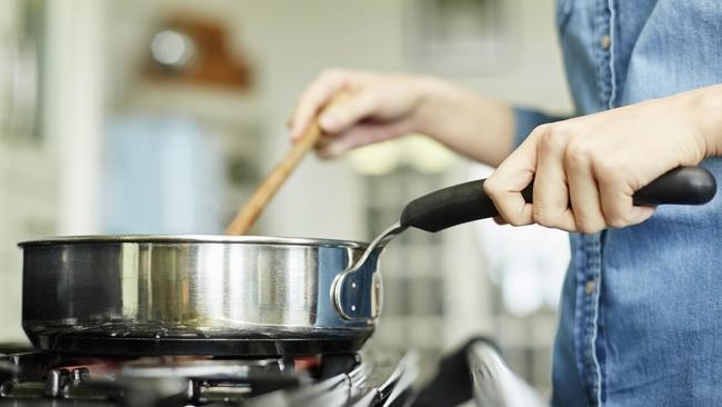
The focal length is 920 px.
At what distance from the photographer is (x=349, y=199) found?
461 cm

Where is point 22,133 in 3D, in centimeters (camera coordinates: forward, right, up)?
(202, -74, 15)

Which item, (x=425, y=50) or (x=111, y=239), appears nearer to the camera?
(x=111, y=239)

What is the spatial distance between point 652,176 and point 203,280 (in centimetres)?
27

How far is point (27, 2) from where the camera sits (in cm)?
206

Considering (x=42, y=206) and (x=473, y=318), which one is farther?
(x=473, y=318)

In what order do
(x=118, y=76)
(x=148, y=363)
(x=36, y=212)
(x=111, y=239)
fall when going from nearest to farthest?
1. (x=111, y=239)
2. (x=148, y=363)
3. (x=36, y=212)
4. (x=118, y=76)

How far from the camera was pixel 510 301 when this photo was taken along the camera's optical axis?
448cm

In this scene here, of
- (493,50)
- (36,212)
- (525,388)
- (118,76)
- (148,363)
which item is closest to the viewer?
(525,388)

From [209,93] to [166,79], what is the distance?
0.80 ft

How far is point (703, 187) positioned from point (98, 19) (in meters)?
2.33

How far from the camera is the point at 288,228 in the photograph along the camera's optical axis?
15.0ft

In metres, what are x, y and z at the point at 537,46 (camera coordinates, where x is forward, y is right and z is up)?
(4.46, 0.86, 0.77)

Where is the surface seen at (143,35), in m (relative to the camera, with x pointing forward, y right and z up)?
(3.70, -0.88, 0.68)

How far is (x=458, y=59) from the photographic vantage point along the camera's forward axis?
4.52 meters

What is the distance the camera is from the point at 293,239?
58 cm

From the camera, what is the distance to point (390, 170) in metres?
4.66

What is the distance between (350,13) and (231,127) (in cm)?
96

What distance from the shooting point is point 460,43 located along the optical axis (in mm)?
4523

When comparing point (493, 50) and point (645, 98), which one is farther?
point (493, 50)

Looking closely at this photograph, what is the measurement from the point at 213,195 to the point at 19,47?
1524 millimetres

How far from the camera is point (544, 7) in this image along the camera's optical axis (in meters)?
4.45

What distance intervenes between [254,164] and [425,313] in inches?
44.1
